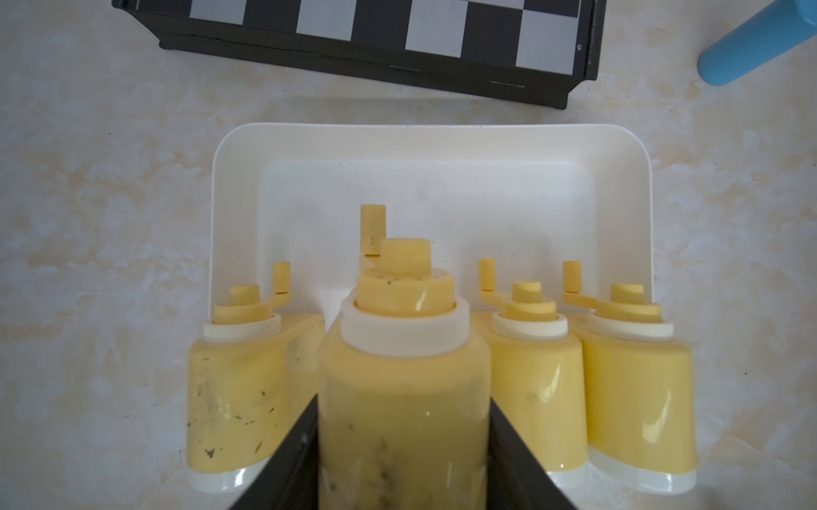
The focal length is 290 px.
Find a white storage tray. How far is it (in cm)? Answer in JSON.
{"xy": [534, 197], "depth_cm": 21.1}
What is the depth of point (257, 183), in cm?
21.1
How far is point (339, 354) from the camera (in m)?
0.065
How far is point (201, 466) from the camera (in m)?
0.123
